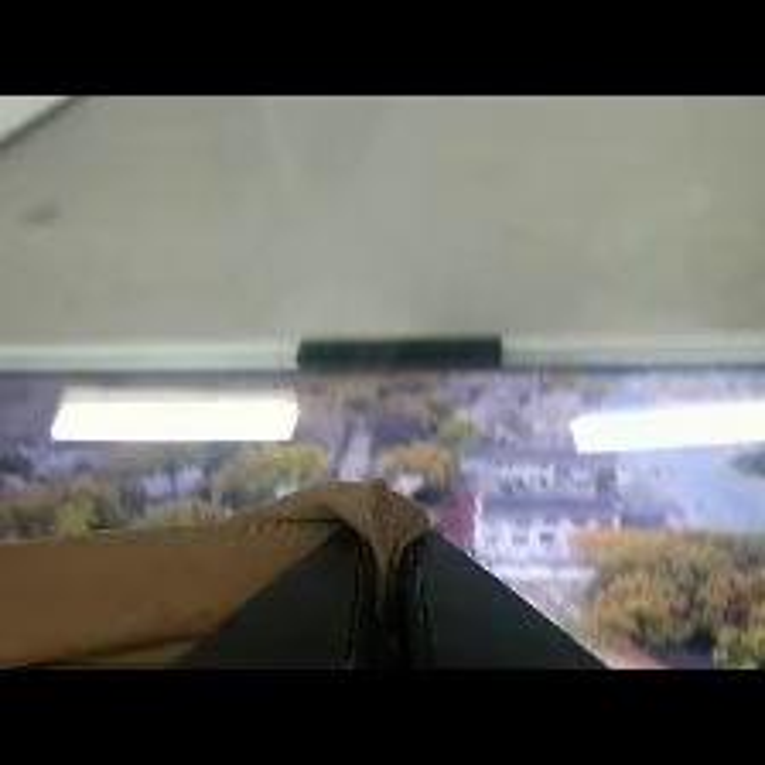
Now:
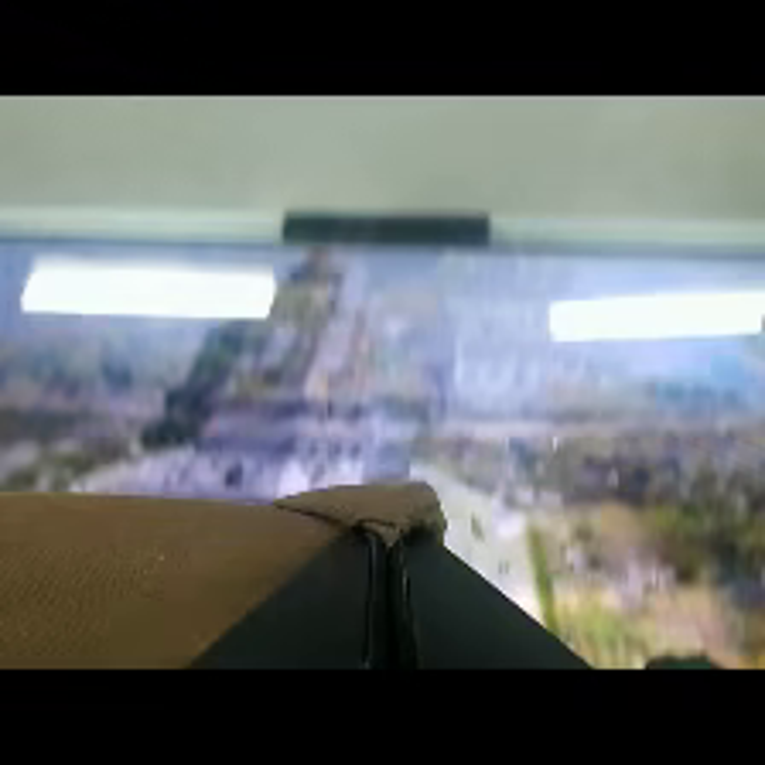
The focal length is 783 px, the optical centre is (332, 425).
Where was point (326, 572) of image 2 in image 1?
on the gripper
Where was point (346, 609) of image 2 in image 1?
on the gripper
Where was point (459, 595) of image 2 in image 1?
on the gripper
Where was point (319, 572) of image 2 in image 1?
on the gripper
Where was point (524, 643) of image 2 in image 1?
on the gripper
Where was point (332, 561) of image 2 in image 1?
on the gripper
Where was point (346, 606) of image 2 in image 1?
on the gripper
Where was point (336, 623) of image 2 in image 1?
on the gripper
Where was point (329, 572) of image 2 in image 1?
on the gripper
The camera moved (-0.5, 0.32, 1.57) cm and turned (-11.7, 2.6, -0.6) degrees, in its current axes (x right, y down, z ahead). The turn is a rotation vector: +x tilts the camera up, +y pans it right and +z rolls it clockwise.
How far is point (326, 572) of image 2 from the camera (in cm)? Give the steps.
Same point in image 1: it moves with the camera, so can't triangulate
Estimated depth ≈ 13.5 cm
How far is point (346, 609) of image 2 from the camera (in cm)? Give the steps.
Same point in image 1: it moves with the camera, so can't triangulate
Estimated depth ≈ 11.9 cm
